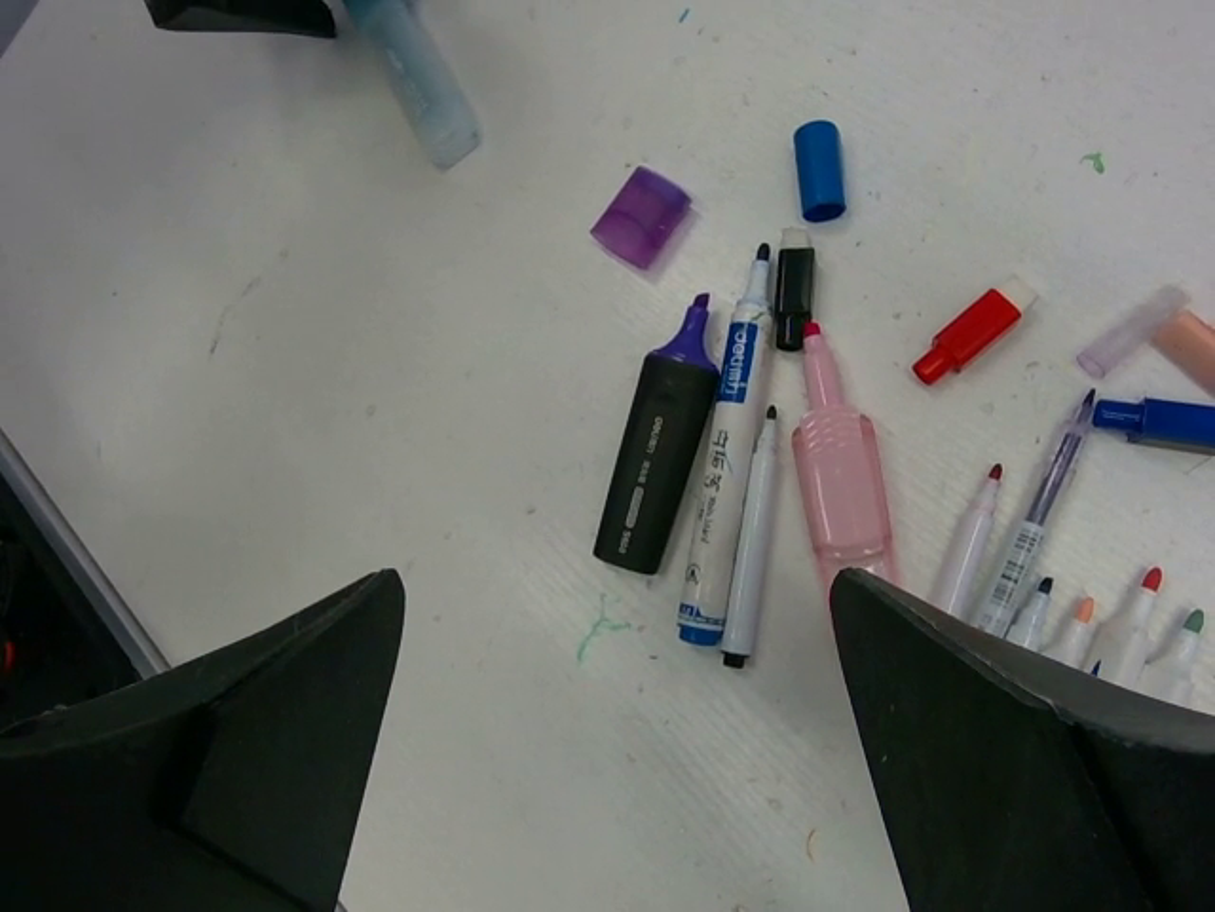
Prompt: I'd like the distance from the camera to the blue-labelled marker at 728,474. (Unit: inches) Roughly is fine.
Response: 10 inches.

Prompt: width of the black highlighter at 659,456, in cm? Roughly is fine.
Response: 3 centimeters.

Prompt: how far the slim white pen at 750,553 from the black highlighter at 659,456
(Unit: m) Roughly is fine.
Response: 0.04 meters.

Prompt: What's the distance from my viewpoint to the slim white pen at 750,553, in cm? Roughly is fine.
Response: 25 centimeters.

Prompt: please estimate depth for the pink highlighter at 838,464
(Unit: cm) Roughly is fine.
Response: 23 centimeters.

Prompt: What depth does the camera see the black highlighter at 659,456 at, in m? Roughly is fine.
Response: 0.25 meters.

